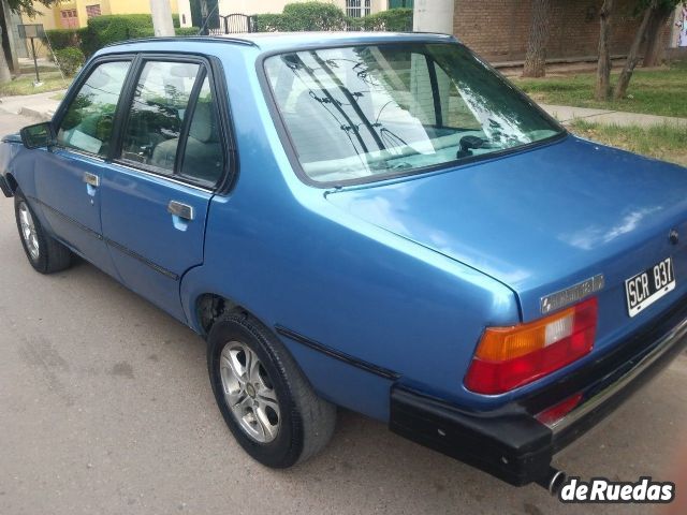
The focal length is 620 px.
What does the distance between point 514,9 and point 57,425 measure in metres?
18.9

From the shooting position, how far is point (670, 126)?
7758 millimetres

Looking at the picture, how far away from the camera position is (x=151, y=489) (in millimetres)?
2693

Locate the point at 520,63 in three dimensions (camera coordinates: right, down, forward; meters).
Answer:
(5.19, -5.70, 18.31)

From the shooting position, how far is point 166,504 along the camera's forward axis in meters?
2.61

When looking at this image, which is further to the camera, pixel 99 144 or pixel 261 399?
pixel 99 144

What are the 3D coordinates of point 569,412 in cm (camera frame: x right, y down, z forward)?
(73, 50, 202)

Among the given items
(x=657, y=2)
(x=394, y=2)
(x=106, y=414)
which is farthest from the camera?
(x=394, y=2)

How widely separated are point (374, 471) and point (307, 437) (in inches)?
17.3

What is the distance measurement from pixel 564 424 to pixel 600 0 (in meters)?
21.9

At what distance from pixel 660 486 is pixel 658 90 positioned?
39.0 feet

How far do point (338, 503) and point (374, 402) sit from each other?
673 mm

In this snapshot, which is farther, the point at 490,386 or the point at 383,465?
the point at 383,465

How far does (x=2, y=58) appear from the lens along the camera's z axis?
836 inches

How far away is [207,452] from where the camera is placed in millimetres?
2932

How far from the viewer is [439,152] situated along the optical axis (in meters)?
2.74

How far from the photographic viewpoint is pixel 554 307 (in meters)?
1.88

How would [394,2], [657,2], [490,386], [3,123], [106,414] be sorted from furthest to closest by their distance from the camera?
[394,2]
[3,123]
[657,2]
[106,414]
[490,386]

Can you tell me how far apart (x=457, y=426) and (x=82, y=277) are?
13.1ft

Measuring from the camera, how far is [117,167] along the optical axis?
3.36 metres

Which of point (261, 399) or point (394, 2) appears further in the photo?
point (394, 2)

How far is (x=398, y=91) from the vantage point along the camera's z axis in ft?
9.65

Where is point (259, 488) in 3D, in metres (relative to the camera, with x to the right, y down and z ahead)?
(-0.36, 1.00, 2.69)
